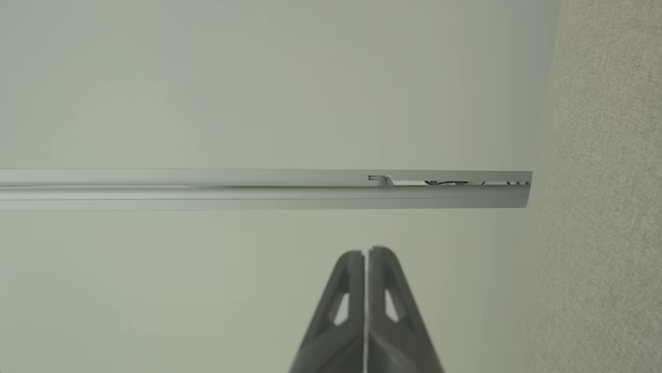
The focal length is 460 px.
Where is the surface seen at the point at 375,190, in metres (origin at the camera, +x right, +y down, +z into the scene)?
(0.069, 0.007, 0.757)

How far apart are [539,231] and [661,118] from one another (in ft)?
0.555

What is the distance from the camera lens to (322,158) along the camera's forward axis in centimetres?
73.5

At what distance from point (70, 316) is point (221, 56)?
570 mm

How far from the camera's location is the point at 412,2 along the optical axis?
2.120 ft

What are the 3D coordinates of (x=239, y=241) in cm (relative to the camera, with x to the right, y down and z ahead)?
(-16.1, 9.5, 80.2)

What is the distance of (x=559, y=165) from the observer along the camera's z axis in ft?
1.073

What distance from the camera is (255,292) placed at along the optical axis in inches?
32.82

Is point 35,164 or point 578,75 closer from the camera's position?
point 578,75

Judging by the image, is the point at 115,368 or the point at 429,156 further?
the point at 115,368

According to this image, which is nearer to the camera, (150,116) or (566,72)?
(566,72)

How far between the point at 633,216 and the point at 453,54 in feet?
1.607

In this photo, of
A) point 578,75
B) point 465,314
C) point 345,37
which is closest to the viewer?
point 578,75

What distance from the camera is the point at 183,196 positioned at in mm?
776

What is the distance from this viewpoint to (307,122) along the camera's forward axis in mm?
716

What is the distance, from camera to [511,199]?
751mm

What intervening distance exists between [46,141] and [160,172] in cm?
18.1

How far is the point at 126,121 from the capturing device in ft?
2.407

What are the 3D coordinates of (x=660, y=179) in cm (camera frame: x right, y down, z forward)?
(15.0, -0.4, 20.2)

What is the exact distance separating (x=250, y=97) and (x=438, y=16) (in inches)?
11.62

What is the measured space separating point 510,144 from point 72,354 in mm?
898

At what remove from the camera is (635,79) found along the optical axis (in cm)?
23.1

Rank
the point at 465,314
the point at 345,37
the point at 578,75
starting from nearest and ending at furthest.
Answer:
the point at 578,75
the point at 345,37
the point at 465,314
